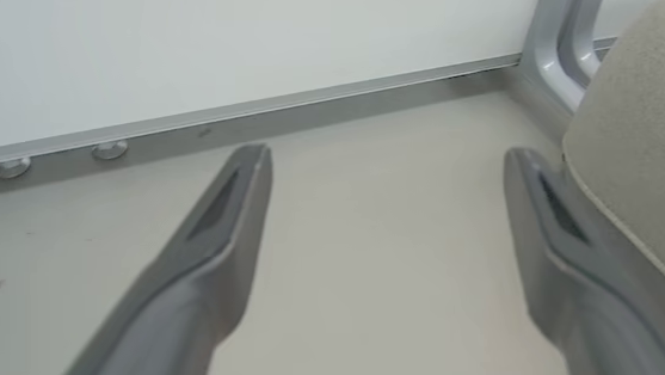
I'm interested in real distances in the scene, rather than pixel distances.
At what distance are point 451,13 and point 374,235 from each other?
28.8 centimetres

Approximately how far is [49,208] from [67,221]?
0.099 ft

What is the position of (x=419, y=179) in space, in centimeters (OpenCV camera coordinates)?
(10.9, -1.1, 71.2)

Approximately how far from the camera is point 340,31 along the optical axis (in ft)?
2.126

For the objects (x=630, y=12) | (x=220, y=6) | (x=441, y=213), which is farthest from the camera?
(x=630, y=12)

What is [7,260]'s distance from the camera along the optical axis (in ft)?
1.937

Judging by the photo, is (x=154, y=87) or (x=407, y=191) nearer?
(x=154, y=87)

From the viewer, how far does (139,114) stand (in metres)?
0.621

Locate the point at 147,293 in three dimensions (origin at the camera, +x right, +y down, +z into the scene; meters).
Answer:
(-0.024, 0.014, 0.079)

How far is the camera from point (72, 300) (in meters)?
0.566

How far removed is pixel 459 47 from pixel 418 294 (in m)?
0.333

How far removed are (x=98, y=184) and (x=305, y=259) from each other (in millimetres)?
251

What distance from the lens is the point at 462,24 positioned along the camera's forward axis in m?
0.713

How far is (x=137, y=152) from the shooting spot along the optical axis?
2.323 ft

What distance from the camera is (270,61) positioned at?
0.640 meters

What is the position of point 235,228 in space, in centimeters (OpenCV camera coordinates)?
(-1.4, 0.6, 9.1)

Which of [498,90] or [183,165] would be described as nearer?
[183,165]

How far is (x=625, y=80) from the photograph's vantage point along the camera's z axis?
491 mm

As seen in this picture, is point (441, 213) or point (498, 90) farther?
point (498, 90)

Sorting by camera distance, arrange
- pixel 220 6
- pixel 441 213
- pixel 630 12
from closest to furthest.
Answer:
pixel 220 6, pixel 441 213, pixel 630 12

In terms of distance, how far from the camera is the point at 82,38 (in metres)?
0.538

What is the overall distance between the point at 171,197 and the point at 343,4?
0.286m

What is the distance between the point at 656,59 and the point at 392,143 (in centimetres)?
35.3
